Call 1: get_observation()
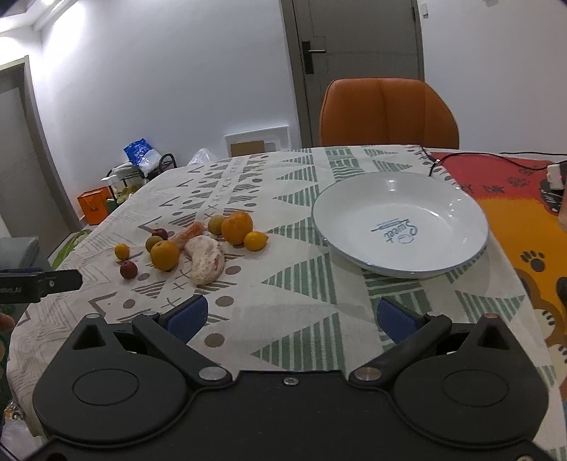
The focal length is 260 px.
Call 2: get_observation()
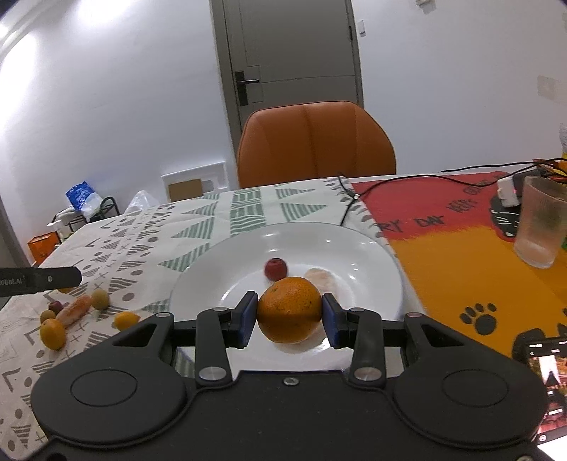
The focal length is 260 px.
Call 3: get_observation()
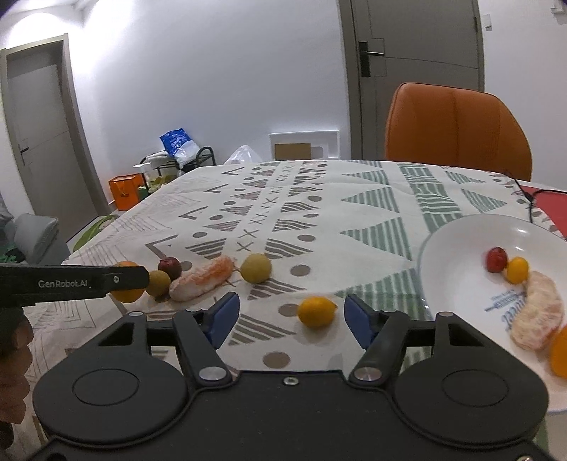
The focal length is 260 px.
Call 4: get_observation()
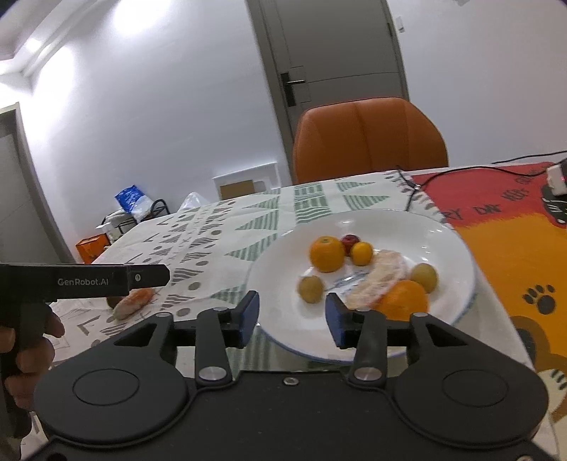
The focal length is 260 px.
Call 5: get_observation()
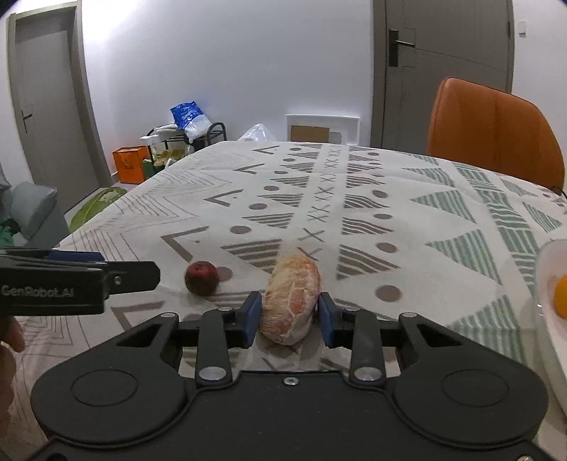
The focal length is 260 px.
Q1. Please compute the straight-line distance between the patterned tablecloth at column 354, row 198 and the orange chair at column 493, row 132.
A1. around 57.9 cm

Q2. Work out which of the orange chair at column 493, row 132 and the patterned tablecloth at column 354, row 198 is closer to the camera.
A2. the patterned tablecloth

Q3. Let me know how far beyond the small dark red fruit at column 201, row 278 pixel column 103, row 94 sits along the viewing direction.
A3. around 159.3 cm

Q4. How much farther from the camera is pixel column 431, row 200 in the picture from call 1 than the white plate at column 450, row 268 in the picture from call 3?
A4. 12.4 cm

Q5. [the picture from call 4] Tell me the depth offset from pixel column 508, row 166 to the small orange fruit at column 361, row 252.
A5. around -17.7 cm

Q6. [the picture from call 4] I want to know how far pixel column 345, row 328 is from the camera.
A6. around 9.1 cm

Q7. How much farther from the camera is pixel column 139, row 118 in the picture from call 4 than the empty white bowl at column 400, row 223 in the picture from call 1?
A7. 128.9 cm

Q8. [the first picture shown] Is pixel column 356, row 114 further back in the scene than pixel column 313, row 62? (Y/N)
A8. N

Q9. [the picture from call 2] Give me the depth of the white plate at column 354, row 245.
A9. around 26.7 cm

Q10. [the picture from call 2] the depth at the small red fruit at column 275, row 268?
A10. around 27.0 cm

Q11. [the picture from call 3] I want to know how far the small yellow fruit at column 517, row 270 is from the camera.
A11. around 16.7 cm

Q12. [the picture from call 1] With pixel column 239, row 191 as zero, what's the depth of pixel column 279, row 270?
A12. around -17.4 cm

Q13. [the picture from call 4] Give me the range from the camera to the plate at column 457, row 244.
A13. around 21.0 cm

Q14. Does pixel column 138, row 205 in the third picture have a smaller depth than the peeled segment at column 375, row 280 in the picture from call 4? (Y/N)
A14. N

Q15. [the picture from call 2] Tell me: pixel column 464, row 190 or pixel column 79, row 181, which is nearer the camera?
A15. pixel column 464, row 190

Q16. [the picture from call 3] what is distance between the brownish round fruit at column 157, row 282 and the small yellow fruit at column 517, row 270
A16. around 32.7 cm

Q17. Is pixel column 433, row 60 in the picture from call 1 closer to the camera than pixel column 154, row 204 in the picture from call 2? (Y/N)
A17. Y

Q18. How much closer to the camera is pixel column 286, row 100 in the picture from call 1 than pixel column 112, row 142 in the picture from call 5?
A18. 45.6 cm

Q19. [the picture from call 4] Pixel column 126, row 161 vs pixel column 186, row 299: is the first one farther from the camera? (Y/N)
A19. Y

